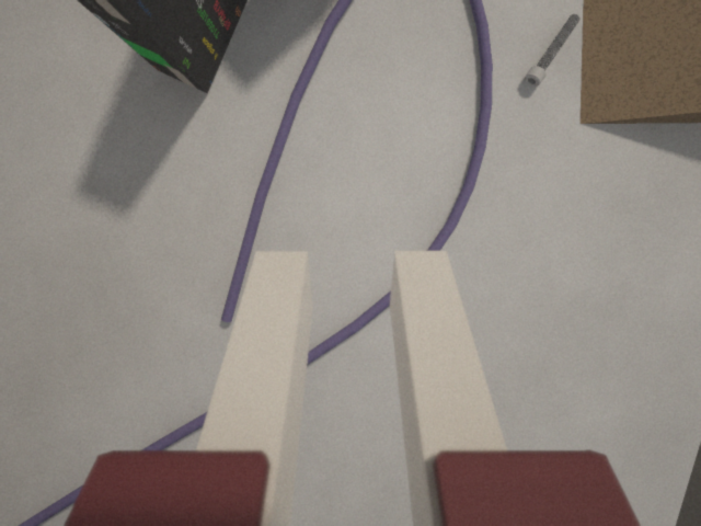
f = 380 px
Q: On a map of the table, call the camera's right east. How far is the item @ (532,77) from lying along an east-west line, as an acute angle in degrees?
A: approximately 56 degrees
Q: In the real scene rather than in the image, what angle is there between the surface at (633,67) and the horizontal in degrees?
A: approximately 20 degrees
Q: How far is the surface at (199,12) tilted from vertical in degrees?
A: approximately 0 degrees
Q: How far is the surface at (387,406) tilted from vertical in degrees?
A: approximately 90 degrees
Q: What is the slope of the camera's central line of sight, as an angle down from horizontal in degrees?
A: approximately 87 degrees
